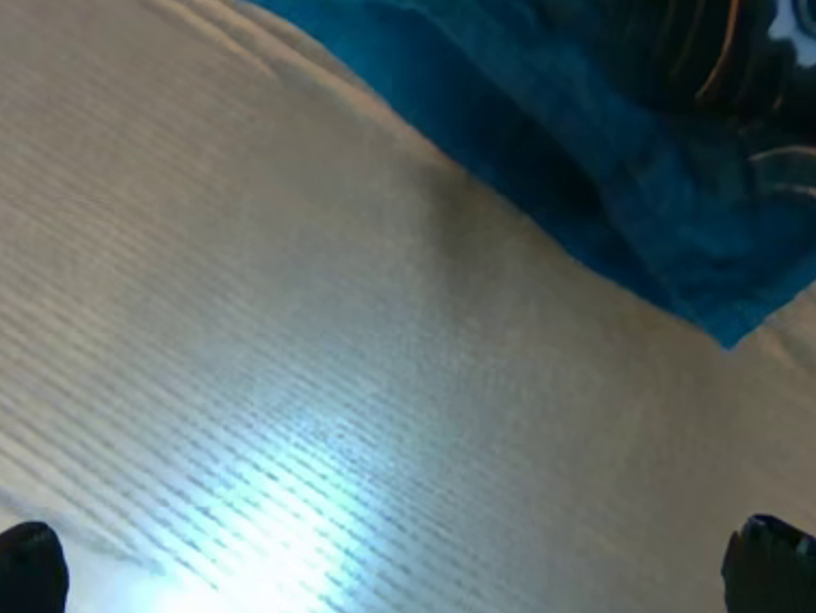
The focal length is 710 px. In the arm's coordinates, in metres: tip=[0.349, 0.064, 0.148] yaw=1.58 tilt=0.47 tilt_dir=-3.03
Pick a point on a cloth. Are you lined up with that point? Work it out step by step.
Cloth: at (717, 83)
Spot straight below the gripper: (418, 405)
Error right in the image: about 0.079 m
Error up in the image: about 0.093 m
Image right, in the arm's axes = (cos(yaw), sin(yaw)) = (cos(1.58), sin(1.58)) = (-0.009, 1.000)
Image up, in the arm's axes = (-sin(yaw), cos(yaw)) = (-1.000, -0.009)
Move = error right * image right + error up * image up = 0.079 * (-0.009, 1.000) + 0.093 * (-1.000, -0.009) = (-0.094, 0.078) m
Goal = tip + move = (0.349, 0.064) + (-0.094, 0.078) = (0.255, 0.142) m
Distance to move = sqrt((-0.094)^2 + 0.078^2) = 0.122 m
Lined up (within 0.02 m)? 0.122 >= 0.02, so no
